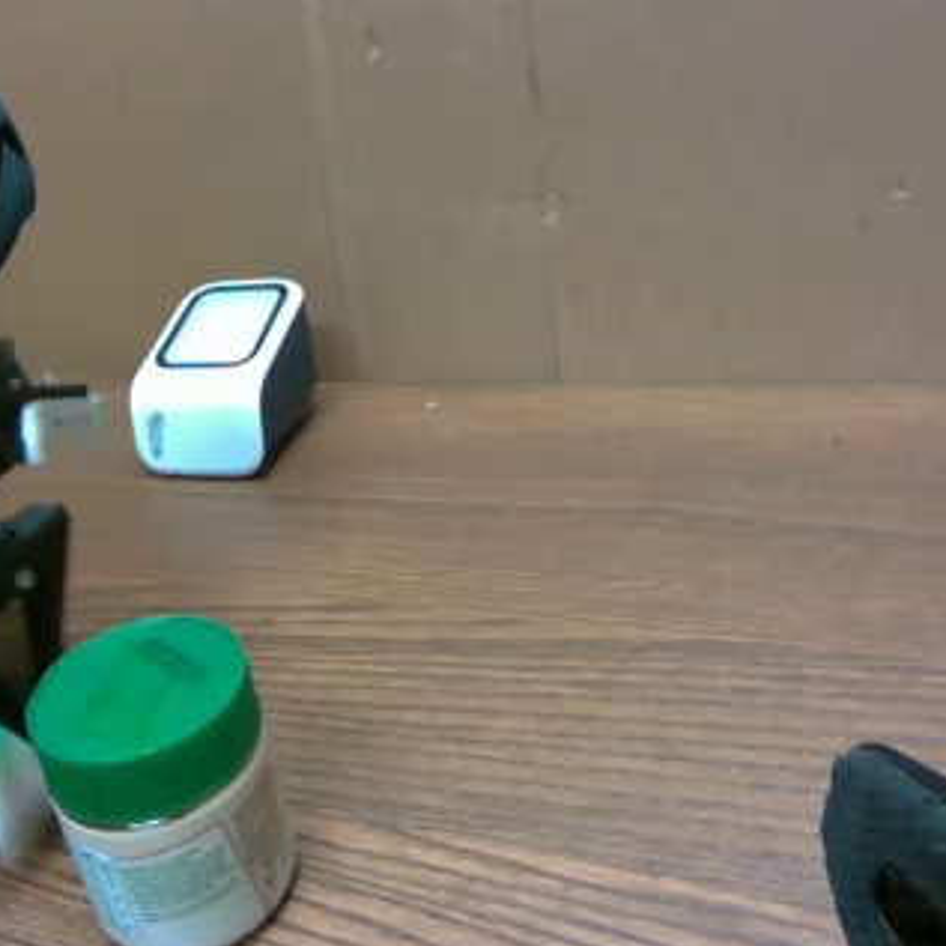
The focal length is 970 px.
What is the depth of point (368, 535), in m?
0.504
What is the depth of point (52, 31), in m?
0.682
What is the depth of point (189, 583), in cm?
49.2
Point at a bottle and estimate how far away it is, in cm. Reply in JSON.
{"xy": [144, 708], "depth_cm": 27.5}
